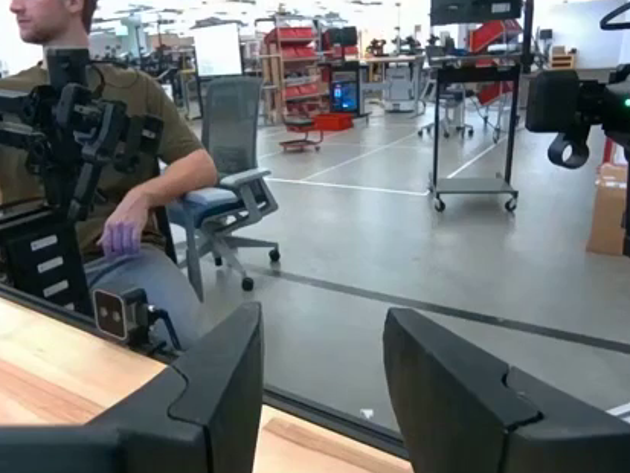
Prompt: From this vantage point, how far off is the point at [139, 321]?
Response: Roughly 0.43 m.

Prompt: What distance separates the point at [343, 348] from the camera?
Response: Roughly 1.92 m.

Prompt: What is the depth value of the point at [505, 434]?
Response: Roughly 0.06 m.

